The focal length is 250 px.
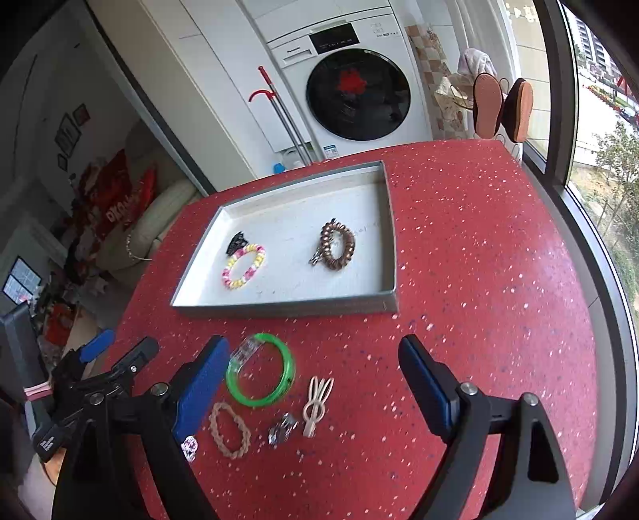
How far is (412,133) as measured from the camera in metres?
1.015

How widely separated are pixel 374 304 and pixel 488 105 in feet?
2.543

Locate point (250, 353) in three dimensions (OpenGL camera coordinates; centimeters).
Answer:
(-6.5, -8.4, -24.3)

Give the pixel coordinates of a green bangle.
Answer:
(261, 370)

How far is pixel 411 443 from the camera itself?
14.1 centimetres

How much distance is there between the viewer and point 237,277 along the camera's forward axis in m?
0.325

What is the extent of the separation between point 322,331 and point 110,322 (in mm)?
2436

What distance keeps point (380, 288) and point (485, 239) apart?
131 mm

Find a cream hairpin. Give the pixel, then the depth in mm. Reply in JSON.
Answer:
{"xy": [317, 404], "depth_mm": 186}

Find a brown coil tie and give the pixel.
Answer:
(337, 245)

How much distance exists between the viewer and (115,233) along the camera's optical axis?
132.3 cm

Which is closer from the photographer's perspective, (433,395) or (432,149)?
(433,395)

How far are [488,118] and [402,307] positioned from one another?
2.495 ft

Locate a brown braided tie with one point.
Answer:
[229, 430]

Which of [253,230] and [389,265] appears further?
[253,230]

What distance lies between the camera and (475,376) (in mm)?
150

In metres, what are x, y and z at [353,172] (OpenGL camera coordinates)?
(0.058, 0.143, -0.326)

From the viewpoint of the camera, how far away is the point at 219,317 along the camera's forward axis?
11.40 inches

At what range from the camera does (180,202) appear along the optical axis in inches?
43.61

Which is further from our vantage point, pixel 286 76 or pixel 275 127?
pixel 275 127

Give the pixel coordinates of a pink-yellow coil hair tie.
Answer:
(243,266)

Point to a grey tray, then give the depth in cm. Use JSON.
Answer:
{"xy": [287, 308], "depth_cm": 23.2}

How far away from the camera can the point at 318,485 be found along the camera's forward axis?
144mm
